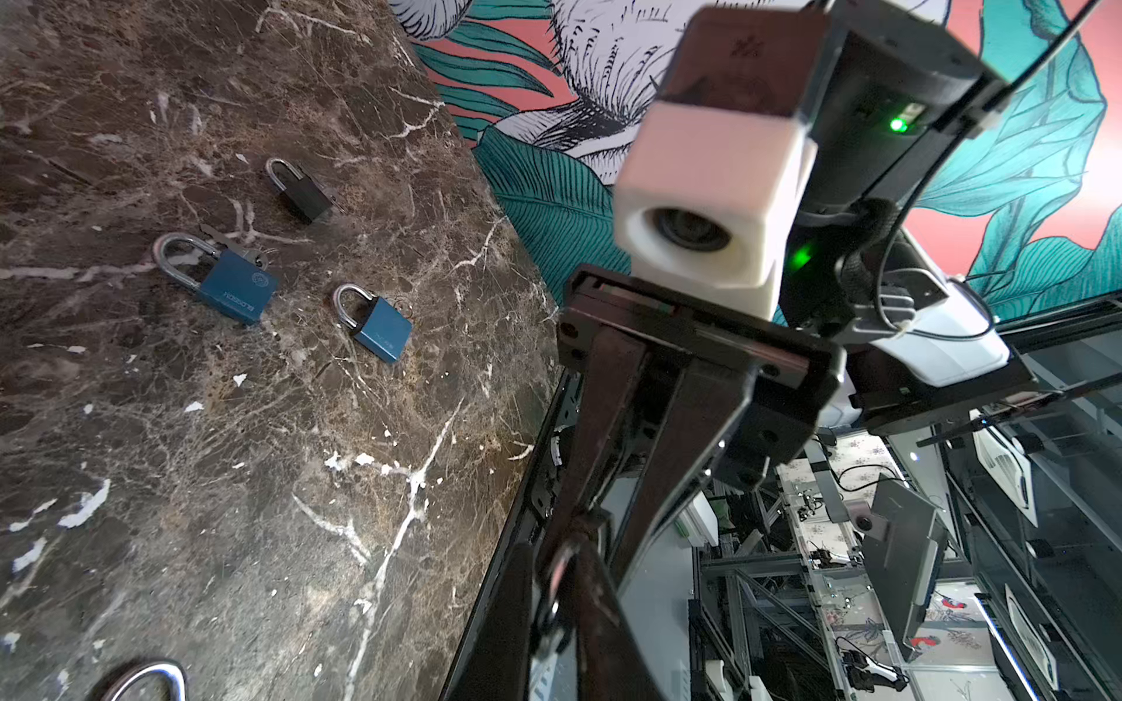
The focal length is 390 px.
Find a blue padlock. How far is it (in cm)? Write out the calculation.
Position in the image: (239, 285)
Opposite edges: (198, 295), (225, 249)
Apparent span = √((225 − 198)² + (295 − 249)²) = 53 px
True span ≈ 3.4 cm
Depth = focal length × true span / apparent span = 390 × 3.4 / 53 = 25.0 cm
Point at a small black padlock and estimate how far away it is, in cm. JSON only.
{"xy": [301, 193], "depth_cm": 32.2}
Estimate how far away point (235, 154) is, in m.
0.297
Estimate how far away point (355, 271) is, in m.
0.355
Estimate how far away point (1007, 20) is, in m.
0.451
